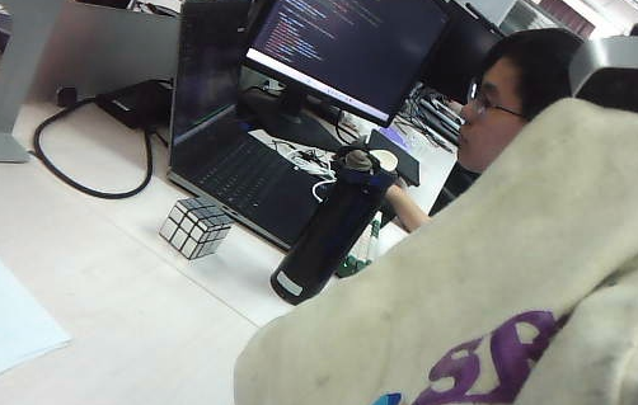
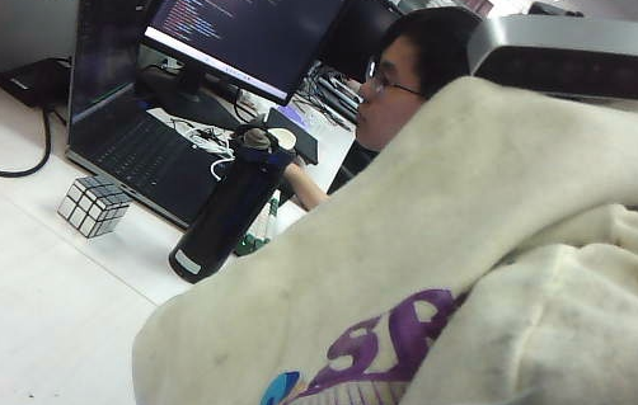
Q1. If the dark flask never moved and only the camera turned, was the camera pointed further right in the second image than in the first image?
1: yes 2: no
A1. 1

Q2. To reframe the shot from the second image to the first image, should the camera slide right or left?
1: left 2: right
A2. 1

